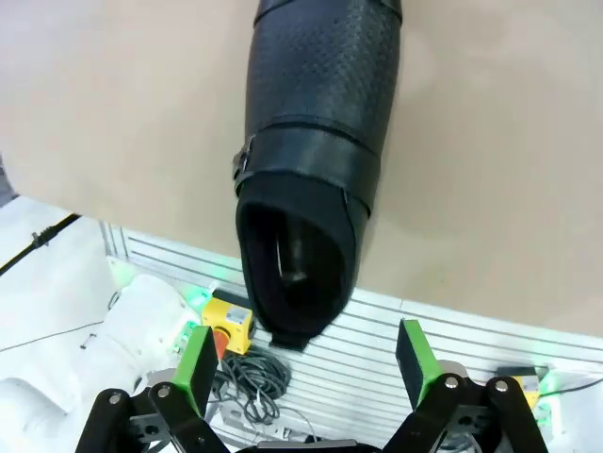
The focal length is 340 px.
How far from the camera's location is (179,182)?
11.27 inches

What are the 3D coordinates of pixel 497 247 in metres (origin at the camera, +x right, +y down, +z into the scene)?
(0.149, 0.011, 0.232)

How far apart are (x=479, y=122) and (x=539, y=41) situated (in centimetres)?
7.0

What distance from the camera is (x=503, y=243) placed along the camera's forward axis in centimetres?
22.9

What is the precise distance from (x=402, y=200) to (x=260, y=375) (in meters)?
0.505

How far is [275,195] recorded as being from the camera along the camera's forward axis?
0.152 metres

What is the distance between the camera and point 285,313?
0.652ft

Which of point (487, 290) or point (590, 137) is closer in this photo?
point (590, 137)

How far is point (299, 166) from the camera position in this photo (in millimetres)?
151

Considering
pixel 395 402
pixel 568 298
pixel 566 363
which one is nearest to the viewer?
pixel 568 298

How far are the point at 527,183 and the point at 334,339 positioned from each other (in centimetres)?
41.3

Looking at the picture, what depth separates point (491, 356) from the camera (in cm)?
46.4

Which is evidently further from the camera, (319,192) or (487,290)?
(487,290)

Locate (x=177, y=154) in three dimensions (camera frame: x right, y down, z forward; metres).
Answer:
(-0.105, -0.066, 0.271)

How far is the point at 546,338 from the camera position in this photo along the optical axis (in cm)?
41.3

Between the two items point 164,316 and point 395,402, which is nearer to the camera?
point 164,316

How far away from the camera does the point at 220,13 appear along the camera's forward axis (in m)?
0.198

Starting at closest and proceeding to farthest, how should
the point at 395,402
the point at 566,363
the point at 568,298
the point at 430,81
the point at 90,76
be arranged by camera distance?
the point at 430,81 → the point at 568,298 → the point at 90,76 → the point at 566,363 → the point at 395,402

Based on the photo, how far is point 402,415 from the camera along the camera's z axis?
0.609 m

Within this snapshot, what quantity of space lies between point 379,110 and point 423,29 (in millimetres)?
68

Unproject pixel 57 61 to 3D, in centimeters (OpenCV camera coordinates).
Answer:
(-24.8, -17.4, 25.3)

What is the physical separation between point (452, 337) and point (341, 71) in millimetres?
442

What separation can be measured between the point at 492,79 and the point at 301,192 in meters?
0.143
